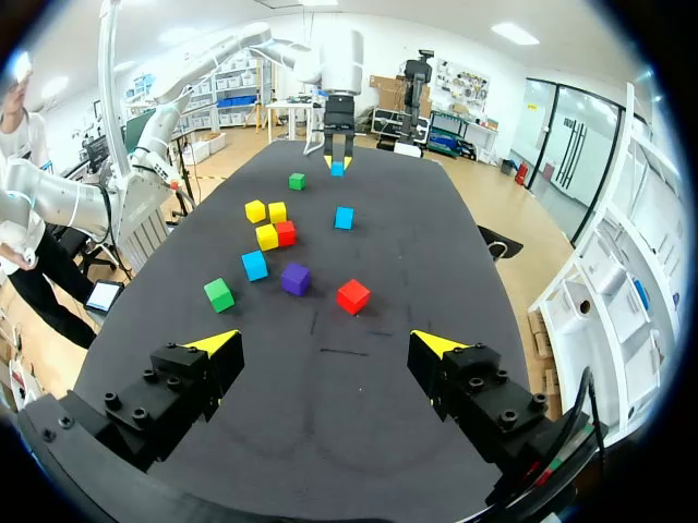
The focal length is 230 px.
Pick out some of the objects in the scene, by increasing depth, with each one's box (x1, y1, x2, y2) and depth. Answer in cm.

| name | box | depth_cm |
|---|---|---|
| green cube | [204, 278, 234, 313] | 27.1 |
| red cube | [337, 279, 371, 315] | 29.1 |
| purple cube | [281, 263, 311, 296] | 30.4 |
| yellow cube | [256, 224, 278, 251] | 36.6 |
| red cube | [275, 221, 296, 246] | 37.6 |
| yellow cube | [268, 202, 287, 223] | 42.2 |
| yellow cube | [245, 200, 266, 223] | 42.4 |
| green cube | [289, 173, 305, 191] | 53.3 |
| white table | [266, 101, 315, 144] | 209.1 |
| red fire extinguisher | [515, 162, 529, 185] | 304.1 |
| cardboard box | [370, 75, 432, 119] | 305.6 |

